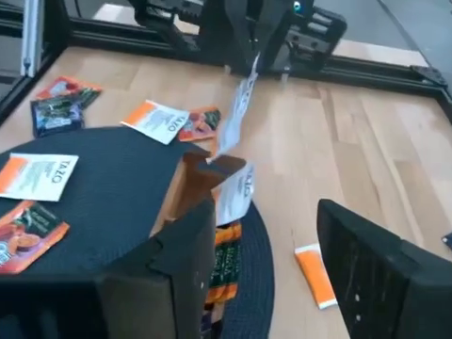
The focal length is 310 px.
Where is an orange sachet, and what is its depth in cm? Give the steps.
Pixel: (308, 254)
Edge pixels: (305, 245), (326, 307)
Apparent span = √((326 - 305)² + (307 - 245)²) = 65 px
True span ≈ 6.7 cm
Distance = focal length · true span / apparent span = 310 · 6.7 / 65 = 32.0 cm
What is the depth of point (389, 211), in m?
0.404
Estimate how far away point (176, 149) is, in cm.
42.1
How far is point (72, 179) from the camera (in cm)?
36.5
